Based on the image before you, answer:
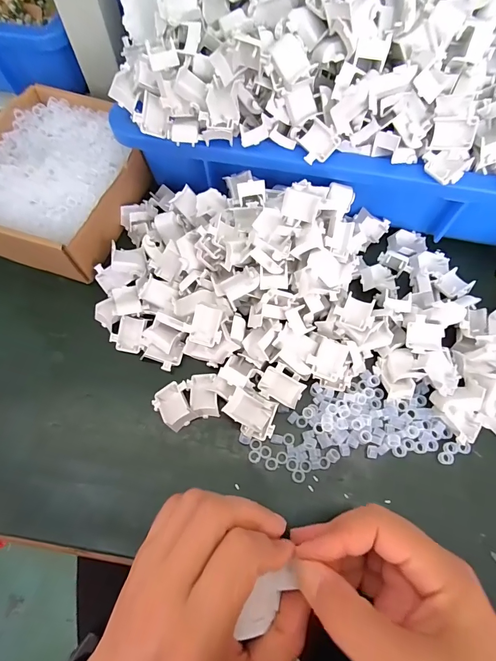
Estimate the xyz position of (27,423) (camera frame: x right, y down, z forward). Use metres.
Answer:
(-0.169, 0.071, 0.277)

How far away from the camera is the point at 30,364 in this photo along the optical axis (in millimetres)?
296

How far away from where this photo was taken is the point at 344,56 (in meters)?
0.244

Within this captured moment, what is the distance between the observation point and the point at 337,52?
244mm

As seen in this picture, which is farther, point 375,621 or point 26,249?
point 26,249

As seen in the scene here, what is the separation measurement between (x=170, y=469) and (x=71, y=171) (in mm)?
267

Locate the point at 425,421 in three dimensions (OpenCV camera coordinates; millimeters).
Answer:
(134, 69, 273)

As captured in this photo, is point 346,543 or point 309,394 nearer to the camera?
point 346,543

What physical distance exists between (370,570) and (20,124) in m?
0.472

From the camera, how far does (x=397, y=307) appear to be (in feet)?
0.948

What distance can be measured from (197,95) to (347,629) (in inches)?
13.29

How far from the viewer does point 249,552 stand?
0.545ft

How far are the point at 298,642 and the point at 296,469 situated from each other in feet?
0.320

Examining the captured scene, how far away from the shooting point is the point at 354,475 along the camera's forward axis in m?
0.262

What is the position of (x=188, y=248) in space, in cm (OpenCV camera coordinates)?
(-4.8, -6.6, 29.4)

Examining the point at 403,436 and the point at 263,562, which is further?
the point at 403,436

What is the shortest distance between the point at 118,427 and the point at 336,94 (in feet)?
0.932

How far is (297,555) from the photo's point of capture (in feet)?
0.634

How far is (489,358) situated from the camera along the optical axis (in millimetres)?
282

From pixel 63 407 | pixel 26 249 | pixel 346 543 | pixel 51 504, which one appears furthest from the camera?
pixel 26 249

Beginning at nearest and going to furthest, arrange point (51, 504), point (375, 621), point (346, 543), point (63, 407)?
1. point (375, 621)
2. point (346, 543)
3. point (51, 504)
4. point (63, 407)

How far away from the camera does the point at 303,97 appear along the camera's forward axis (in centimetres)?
26.6

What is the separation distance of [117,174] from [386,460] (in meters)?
0.324
